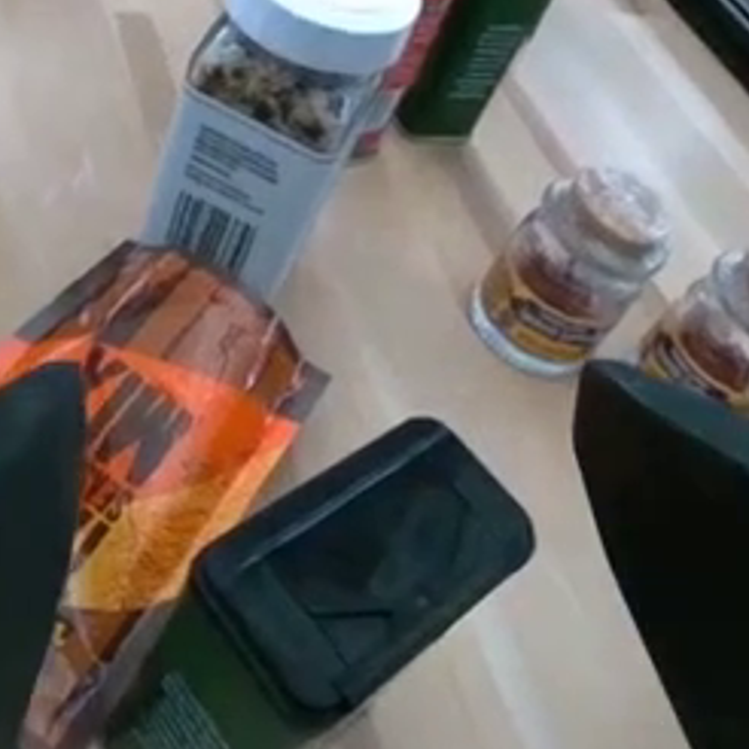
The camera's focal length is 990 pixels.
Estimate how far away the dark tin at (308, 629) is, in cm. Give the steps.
Real size: about 3.2 cm
Opposite edges: (225, 536), (369, 697)
Apparent size = sqrt((369 - 225)^2 + (697 - 536)^2) = 216 px
Depth = focal length * real size / apparent size = 990 * 3.2 / 216 = 14.7 cm
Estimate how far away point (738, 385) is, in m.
0.289
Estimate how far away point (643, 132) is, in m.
0.433
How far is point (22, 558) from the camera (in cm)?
8.2
